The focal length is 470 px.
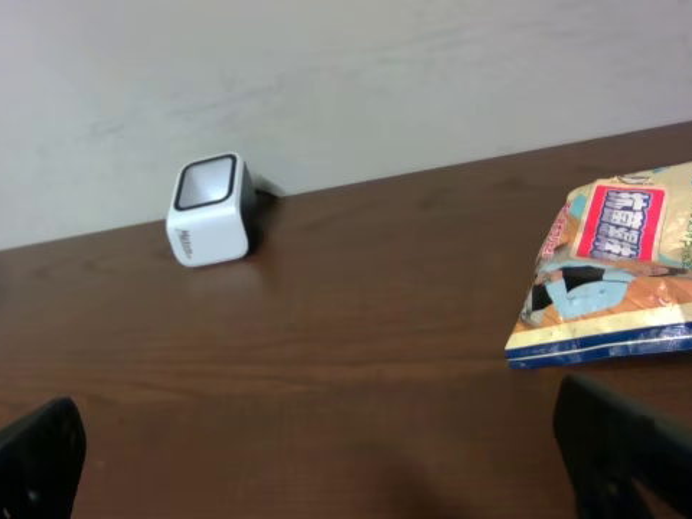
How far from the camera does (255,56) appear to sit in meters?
0.529

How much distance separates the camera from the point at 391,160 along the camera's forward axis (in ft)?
1.917

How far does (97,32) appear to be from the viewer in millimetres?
527

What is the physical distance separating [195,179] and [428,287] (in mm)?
295

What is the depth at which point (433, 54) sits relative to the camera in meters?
0.515

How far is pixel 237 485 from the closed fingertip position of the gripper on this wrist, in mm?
220

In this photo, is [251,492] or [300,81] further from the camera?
[300,81]

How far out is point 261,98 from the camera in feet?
1.816

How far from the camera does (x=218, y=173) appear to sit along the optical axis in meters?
0.521

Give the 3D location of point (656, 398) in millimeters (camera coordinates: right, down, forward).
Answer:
(174, 79, 279)

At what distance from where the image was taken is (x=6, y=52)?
54.7cm

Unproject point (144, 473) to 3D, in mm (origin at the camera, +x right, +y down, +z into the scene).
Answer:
(-133, 142, 297)

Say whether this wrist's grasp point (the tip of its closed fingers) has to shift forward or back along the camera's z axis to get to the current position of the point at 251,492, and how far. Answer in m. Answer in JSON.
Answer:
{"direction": "forward", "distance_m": 0.179}

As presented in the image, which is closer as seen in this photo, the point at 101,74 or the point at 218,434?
the point at 218,434

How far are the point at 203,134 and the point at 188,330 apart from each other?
0.915ft

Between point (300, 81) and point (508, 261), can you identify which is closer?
point (508, 261)

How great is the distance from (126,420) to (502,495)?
26.5cm

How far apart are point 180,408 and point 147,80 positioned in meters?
0.411

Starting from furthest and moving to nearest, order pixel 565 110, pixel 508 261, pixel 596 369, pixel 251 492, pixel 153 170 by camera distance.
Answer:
pixel 153 170, pixel 565 110, pixel 508 261, pixel 596 369, pixel 251 492

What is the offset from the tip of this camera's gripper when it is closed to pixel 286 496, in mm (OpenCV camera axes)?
(-26, 103, 174)

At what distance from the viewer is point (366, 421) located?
0.302 m

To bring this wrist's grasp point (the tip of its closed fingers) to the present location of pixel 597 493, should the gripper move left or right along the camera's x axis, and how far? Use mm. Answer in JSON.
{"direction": "right", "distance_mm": 52}

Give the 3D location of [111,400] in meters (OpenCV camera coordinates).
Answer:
(-0.190, 0.114, 0.364)

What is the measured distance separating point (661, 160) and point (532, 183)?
4.88 inches

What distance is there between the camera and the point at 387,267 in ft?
1.455

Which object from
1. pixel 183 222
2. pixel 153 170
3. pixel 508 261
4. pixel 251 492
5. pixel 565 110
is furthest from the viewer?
pixel 153 170

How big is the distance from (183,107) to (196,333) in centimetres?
30.5
